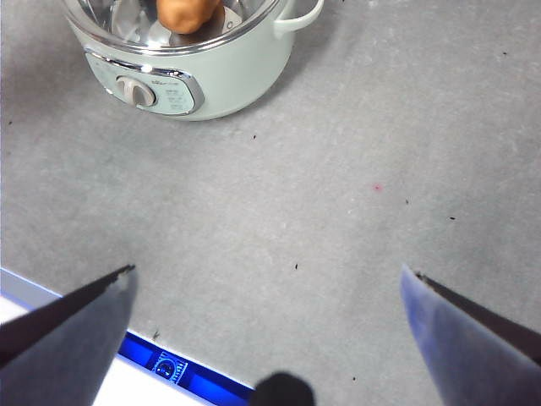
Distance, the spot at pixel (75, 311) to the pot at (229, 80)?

339 millimetres

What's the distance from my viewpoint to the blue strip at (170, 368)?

390 millimetres

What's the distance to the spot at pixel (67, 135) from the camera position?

467 millimetres

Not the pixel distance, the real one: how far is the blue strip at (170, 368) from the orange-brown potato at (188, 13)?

364 millimetres

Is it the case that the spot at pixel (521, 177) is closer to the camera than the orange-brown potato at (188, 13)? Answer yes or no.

no

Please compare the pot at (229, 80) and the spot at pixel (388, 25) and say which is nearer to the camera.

the pot at (229, 80)

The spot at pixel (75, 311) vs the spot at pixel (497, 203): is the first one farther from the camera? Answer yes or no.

no

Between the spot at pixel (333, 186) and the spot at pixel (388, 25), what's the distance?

247 millimetres

